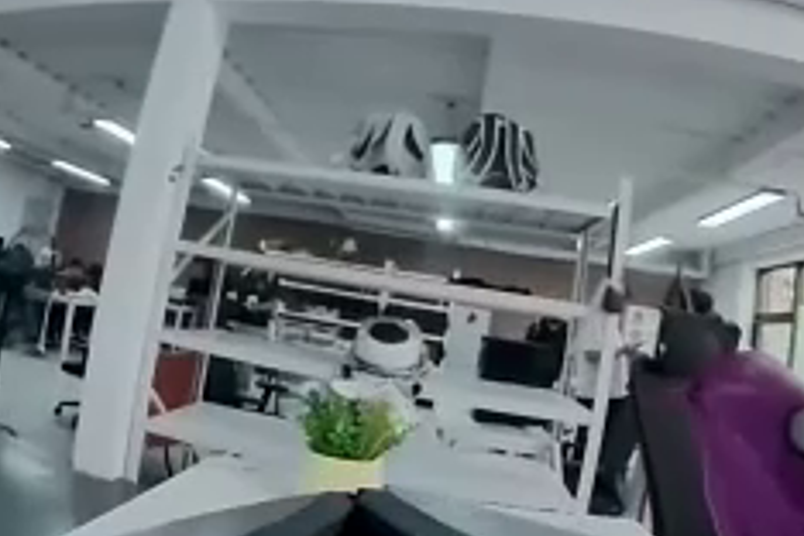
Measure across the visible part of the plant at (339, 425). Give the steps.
Physical size ~ 13.8 cm
Endpoints: (302, 418), (400, 437)
Size in the image = sqrt((400 - 302)**2 + (437 - 418)**2) = 100 px
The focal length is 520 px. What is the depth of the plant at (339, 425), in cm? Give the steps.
Distance = focal length * physical size / size in the image = 520 * 13.8 / 100 = 71.8 cm
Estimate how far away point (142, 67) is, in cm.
399.6
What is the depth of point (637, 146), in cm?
362.6
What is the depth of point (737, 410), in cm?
24.3
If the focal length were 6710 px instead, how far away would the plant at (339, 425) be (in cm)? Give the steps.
Distance = focal length * physical size / size in the image = 6710 * 13.8 / 100 = 926.0 cm
